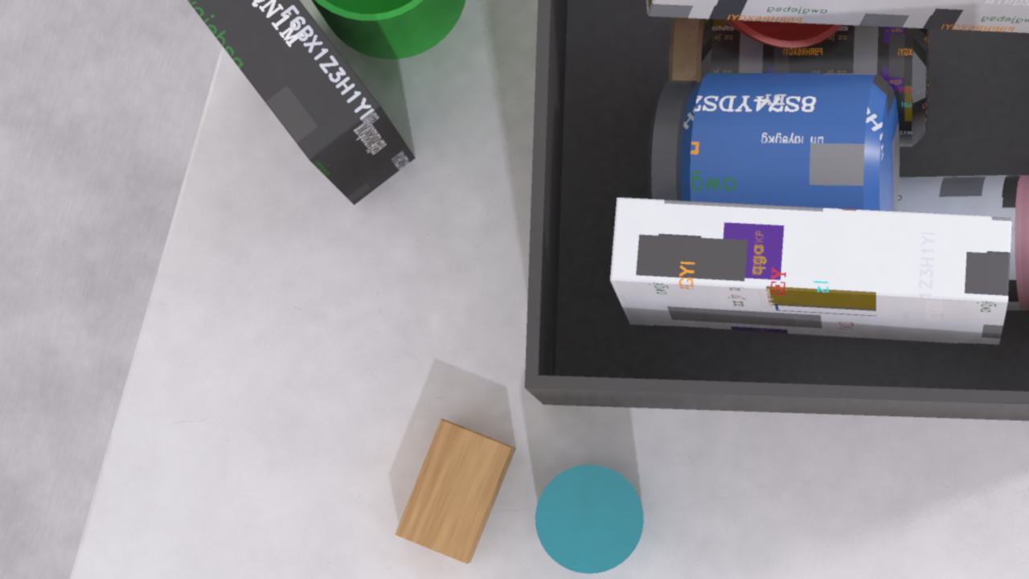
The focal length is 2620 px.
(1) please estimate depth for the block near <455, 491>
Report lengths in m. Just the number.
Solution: 1.28
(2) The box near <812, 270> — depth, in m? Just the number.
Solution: 1.07
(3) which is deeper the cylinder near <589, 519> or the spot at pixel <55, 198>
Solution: spot at pixel <55, 198>
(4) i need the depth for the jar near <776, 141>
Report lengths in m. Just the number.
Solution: 1.13
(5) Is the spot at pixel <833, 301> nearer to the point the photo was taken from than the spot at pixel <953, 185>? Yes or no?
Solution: Yes.
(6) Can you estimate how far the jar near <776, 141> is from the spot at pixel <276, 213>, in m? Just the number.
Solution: 0.31
